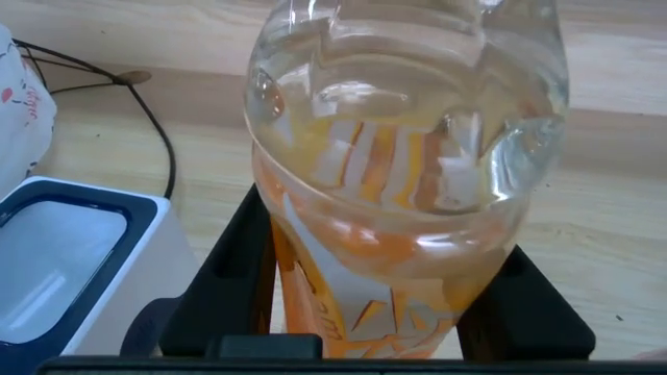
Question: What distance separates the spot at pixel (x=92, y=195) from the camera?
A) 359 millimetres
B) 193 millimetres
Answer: B)

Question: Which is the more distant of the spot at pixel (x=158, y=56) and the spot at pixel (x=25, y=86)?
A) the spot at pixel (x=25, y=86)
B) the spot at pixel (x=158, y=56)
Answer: B)

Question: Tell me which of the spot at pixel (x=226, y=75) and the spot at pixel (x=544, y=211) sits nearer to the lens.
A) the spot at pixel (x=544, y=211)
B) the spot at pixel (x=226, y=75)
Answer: A)

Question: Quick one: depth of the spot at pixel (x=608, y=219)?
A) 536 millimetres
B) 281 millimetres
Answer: B)

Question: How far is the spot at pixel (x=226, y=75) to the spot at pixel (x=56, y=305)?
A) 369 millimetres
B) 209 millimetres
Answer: A)

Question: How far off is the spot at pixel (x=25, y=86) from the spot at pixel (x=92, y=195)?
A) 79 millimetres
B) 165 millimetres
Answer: B)

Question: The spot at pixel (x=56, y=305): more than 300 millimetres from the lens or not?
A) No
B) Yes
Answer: A)

